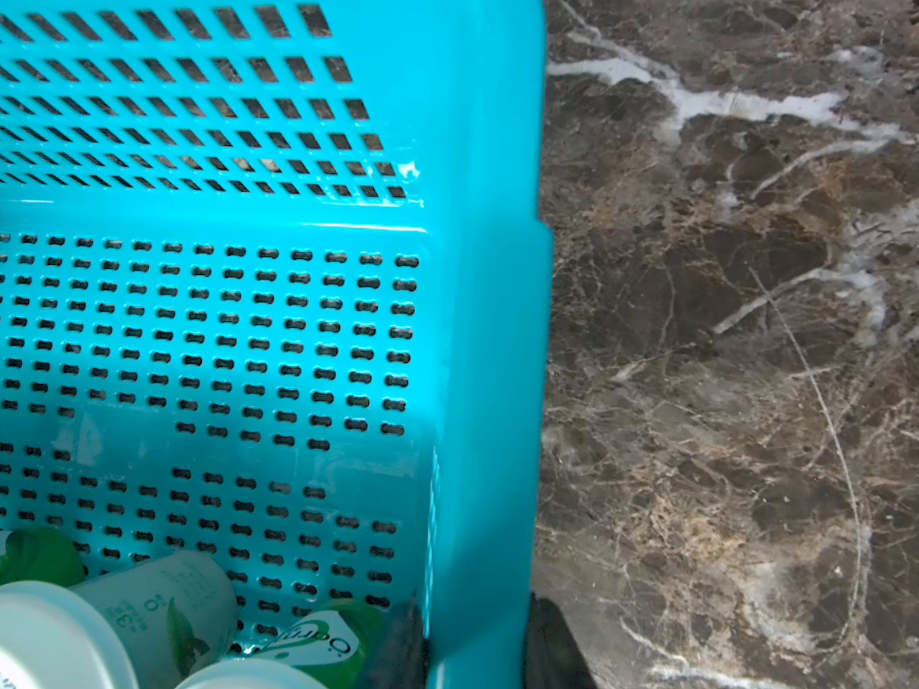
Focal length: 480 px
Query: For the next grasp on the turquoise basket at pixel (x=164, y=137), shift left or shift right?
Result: left
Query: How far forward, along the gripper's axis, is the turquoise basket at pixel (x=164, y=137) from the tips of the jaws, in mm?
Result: 109
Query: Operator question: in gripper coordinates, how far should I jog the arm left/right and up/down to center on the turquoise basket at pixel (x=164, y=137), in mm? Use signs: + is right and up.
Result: -102, 73
